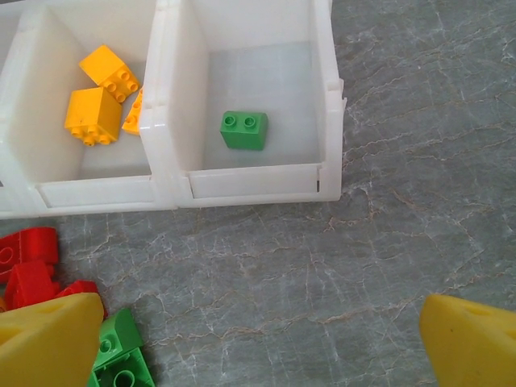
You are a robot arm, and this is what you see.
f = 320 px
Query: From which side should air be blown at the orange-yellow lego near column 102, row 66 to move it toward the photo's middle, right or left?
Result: left
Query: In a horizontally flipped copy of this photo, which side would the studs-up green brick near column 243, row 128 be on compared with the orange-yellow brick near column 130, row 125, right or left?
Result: left
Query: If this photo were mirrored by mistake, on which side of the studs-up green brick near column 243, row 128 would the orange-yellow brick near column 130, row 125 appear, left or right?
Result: right
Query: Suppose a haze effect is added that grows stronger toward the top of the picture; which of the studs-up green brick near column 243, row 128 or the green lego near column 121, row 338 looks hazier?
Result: the studs-up green brick
